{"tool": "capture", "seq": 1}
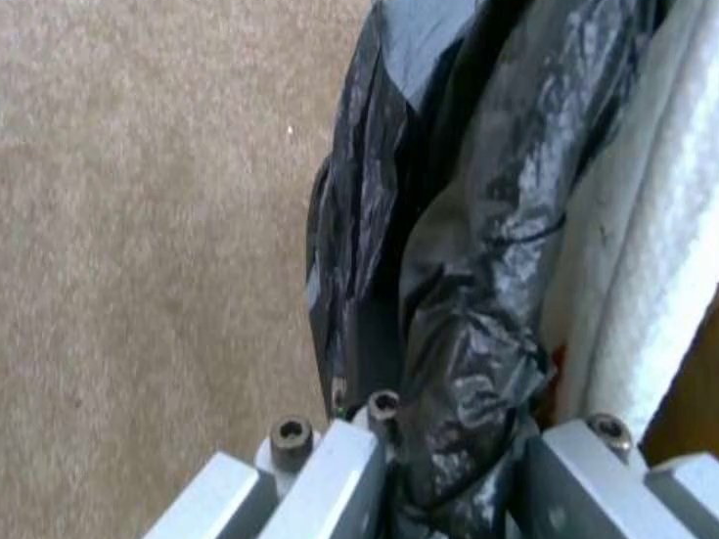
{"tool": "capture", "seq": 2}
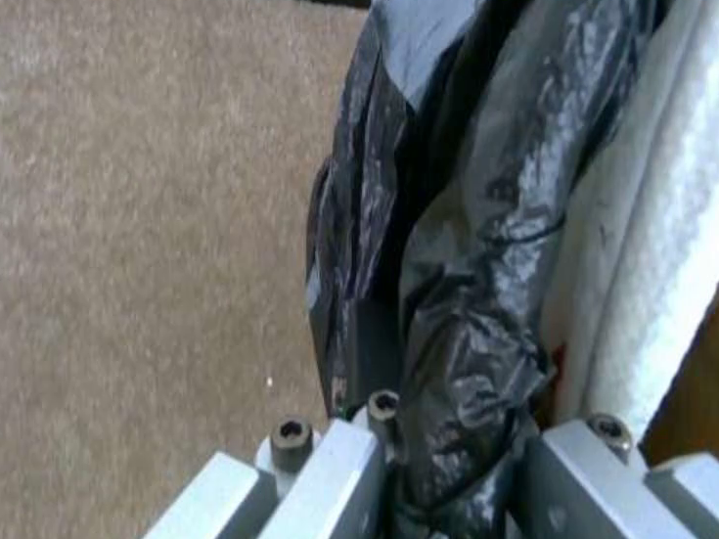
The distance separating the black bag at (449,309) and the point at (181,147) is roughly fifteen inches.
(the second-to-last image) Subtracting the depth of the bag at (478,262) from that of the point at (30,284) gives ten inches.
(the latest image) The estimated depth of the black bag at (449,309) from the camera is three inches.
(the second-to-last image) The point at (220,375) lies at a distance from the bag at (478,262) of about thirteen inches.
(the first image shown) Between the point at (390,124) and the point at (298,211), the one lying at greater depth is the point at (298,211).
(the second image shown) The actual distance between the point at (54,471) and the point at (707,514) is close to fifteen inches.
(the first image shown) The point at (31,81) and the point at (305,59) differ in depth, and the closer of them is the point at (31,81).
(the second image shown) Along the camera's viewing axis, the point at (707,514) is three inches out.
